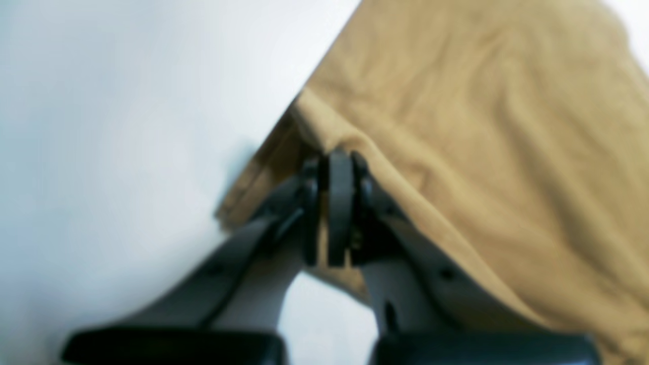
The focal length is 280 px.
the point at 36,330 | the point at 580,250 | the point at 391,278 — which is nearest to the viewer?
the point at 391,278

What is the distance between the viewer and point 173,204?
0.502 feet

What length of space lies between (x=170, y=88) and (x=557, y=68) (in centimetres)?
27.9

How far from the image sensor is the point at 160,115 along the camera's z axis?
15.2 cm

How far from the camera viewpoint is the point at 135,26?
15.0cm

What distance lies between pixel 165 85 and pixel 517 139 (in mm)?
237

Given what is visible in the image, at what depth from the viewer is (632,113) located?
8.66 inches

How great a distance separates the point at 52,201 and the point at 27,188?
14mm

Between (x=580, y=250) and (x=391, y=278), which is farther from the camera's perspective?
(x=580, y=250)

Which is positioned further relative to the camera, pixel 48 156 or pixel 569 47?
pixel 569 47

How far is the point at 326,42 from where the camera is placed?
170mm

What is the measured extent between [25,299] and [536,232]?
315 mm

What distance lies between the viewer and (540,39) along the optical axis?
21.3cm

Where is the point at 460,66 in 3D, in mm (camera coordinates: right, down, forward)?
(95, -86, 199)

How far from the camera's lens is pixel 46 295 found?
0.140 m

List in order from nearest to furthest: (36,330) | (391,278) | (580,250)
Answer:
(391,278)
(36,330)
(580,250)

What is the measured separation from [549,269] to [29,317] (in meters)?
0.320

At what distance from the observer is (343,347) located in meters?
0.169

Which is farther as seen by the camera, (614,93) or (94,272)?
(614,93)

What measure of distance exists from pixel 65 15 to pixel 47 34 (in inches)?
0.54

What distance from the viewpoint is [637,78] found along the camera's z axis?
220mm

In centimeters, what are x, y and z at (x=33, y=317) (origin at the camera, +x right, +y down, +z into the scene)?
(-15.4, 6.8, 13.9)

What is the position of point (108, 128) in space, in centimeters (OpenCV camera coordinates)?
(-11.9, -3.1, 14.7)
